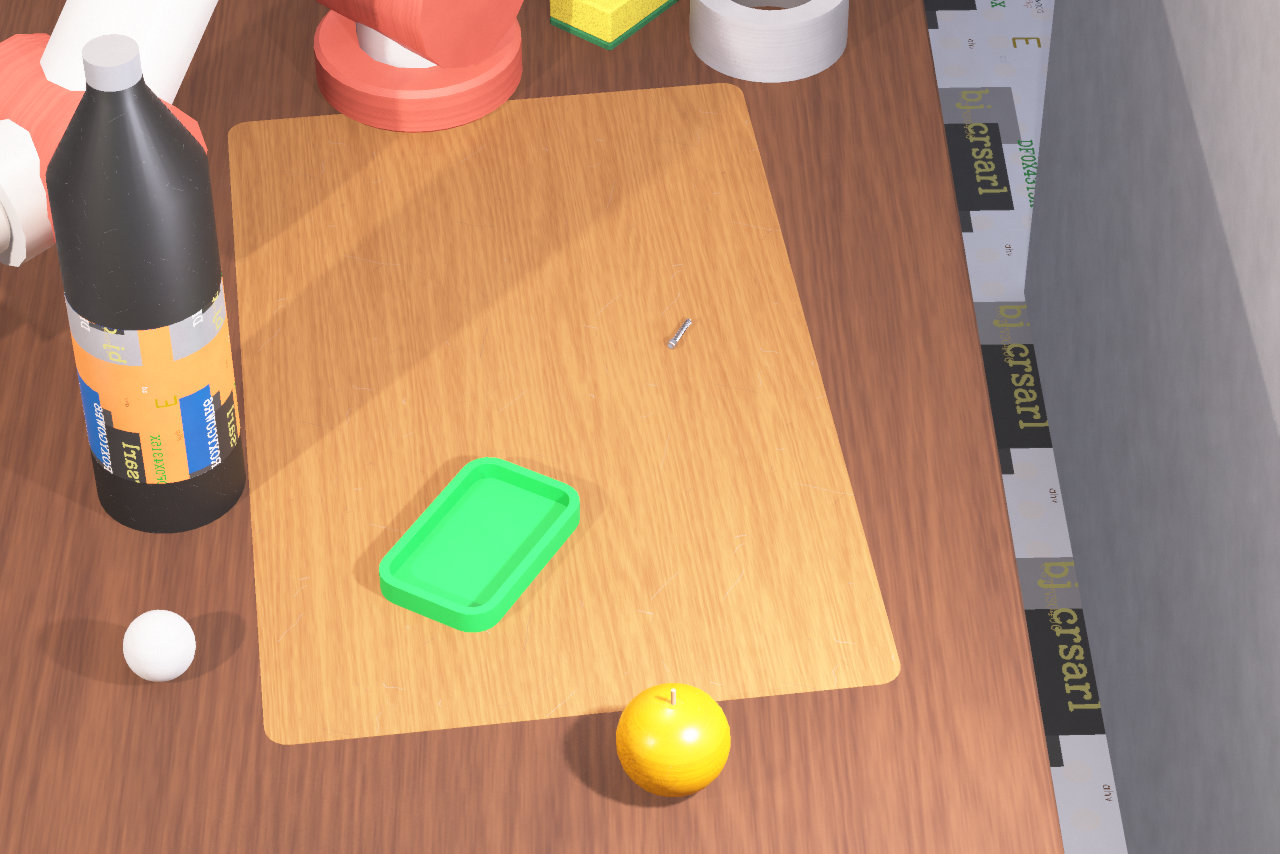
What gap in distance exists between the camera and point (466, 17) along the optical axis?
2.04 metres

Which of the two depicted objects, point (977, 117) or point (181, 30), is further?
point (977, 117)

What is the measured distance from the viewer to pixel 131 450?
1.75 metres

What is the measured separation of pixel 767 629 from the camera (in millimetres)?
1729

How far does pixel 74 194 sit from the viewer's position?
64.44 inches

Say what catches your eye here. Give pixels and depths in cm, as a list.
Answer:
- ball (159, 645): 167.4 cm
- bottle (145, 301): 167.2 cm

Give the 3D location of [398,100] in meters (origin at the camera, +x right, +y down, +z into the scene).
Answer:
(-0.162, -0.219, 2.058)

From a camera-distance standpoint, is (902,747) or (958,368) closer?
(902,747)

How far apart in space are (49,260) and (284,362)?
190 mm

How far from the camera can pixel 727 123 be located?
2087 millimetres

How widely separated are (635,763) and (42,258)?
1.985ft

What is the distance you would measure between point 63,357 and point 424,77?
330mm

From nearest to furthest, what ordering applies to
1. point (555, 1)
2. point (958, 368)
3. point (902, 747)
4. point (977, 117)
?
point (902, 747) → point (958, 368) → point (555, 1) → point (977, 117)

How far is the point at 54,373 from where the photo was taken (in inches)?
74.61

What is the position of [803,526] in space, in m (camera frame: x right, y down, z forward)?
(0.096, 0.058, 1.792)

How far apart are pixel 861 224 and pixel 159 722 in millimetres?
600

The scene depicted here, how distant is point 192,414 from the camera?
5.697ft

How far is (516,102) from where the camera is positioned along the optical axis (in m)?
2.10
